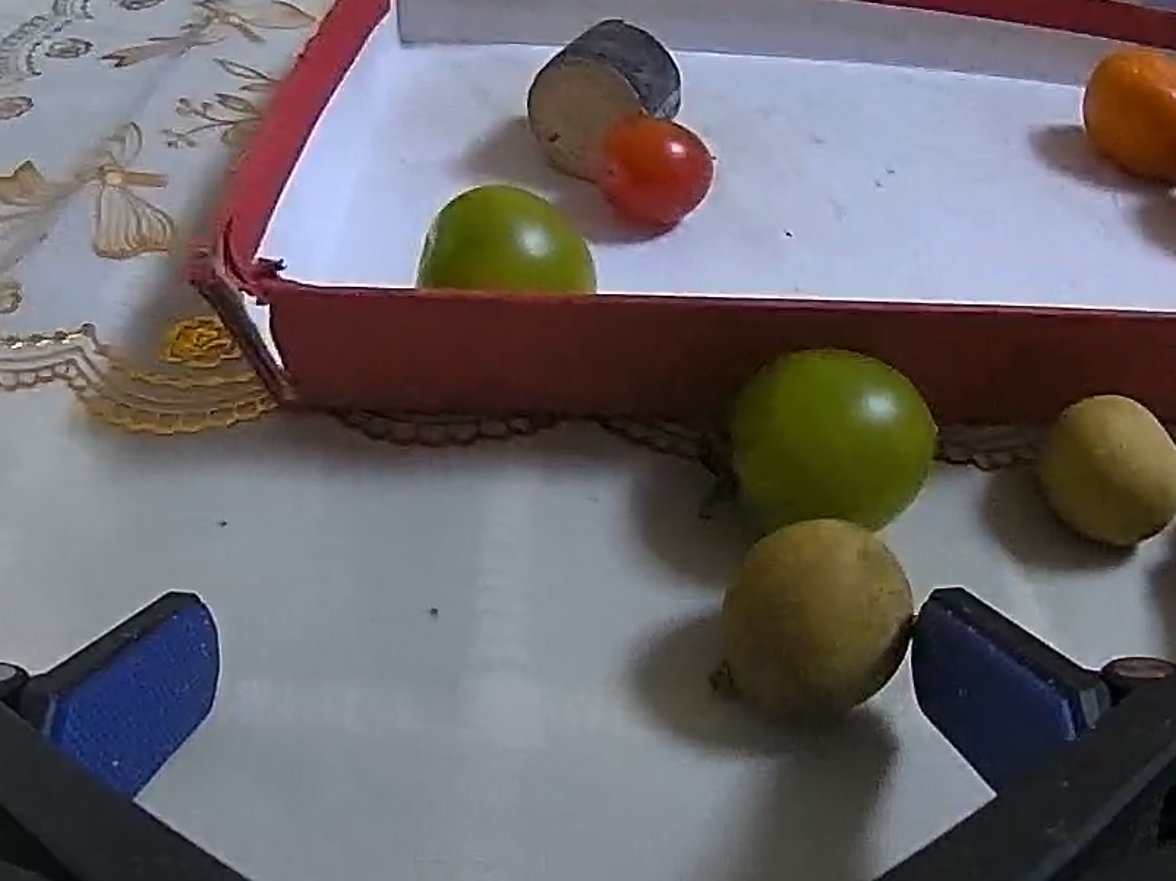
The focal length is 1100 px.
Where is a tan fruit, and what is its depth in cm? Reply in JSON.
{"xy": [817, 612], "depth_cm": 14.3}
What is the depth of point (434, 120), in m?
0.300
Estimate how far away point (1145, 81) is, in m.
0.284
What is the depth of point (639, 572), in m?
0.176
